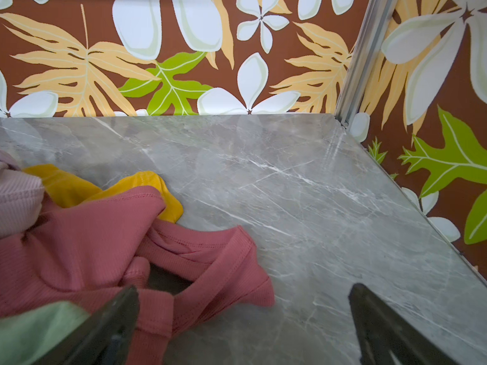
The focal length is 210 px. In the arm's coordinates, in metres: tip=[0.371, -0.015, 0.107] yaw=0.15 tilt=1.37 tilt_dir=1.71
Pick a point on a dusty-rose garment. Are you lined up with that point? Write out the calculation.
Dusty-rose garment: pixel (88, 258)
Going straight down, the gripper lands at: (236, 360)
Gap right in the picture ≈ -0.093 m
Gap up in the picture ≈ 0.030 m
Picture right, in the arm's axes = (cos(yaw), sin(yaw)) = (cos(0.15), sin(0.15)) = (0.989, 0.149)
Picture up, in the arm's axes = (-sin(yaw), cos(yaw)) = (-0.149, 0.989)
Move = gap right × picture right + gap up × picture up = -0.093 × (0.989, 0.149) + 0.030 × (-0.149, 0.989) = (-0.096, 0.016) m
Target = tip + move = (0.371, -0.015) + (-0.096, 0.016) = (0.275, 0.001) m
Length of the move = √((-0.096)² + 0.016²) = 0.097 m
Lined up (within 0.02 m)? 0.097 ≥ 0.02, so no
